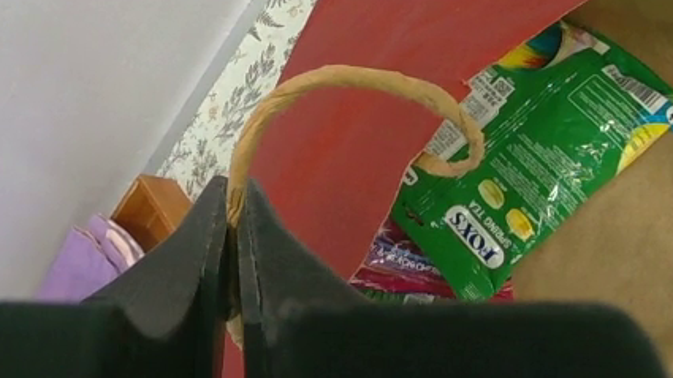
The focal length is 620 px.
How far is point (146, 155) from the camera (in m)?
0.668
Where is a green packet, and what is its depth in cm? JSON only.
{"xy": [569, 106], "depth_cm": 35.2}
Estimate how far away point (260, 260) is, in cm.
9.3
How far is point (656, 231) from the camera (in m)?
0.348
